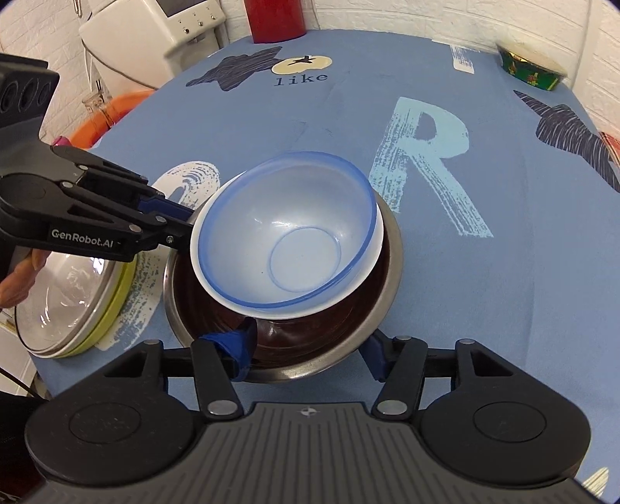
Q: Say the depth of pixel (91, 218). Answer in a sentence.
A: Pixel (91, 218) has a depth from the camera of 11.5 centimetres.
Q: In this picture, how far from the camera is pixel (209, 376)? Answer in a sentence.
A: The distance from the camera to pixel (209, 376) is 7.0 centimetres.
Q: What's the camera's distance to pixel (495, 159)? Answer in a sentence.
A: Pixel (495, 159) lies at roughly 25.4 centimetres from the camera.
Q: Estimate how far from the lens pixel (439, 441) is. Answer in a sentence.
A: The distance from the camera to pixel (439, 441) is 4.4 centimetres.
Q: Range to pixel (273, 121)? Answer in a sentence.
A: The estimated depth of pixel (273, 121) from the camera is 33.3 centimetres.
